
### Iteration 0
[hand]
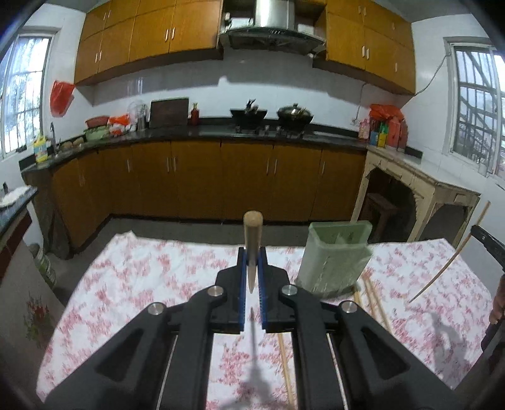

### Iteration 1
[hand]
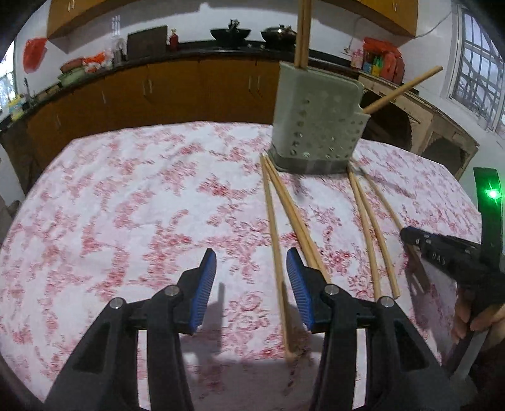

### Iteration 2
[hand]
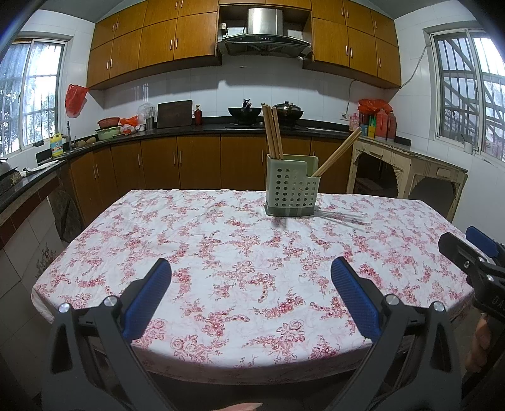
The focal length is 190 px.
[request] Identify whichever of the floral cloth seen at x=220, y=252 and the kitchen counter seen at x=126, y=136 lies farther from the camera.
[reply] The kitchen counter
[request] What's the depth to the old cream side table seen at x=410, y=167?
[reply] 78.9 cm
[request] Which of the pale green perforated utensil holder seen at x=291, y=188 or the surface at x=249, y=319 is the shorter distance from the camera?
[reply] The surface at x=249, y=319
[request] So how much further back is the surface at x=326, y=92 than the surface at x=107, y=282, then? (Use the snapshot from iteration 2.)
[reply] 155.9 cm
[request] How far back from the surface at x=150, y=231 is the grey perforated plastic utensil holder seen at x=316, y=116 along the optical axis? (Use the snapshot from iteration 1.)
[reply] 2.8 cm
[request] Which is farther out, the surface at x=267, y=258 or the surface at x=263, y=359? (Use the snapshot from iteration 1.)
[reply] The surface at x=267, y=258
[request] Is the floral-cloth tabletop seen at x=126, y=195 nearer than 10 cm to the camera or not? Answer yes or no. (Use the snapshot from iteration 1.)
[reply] No
